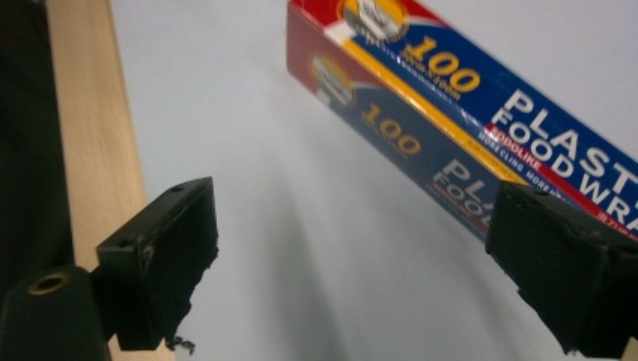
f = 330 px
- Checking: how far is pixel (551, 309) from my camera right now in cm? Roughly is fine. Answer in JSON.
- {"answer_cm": 7}
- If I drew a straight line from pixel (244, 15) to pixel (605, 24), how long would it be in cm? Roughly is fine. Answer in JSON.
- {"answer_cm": 27}
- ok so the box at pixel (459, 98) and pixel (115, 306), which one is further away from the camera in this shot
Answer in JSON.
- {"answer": "box at pixel (459, 98)"}
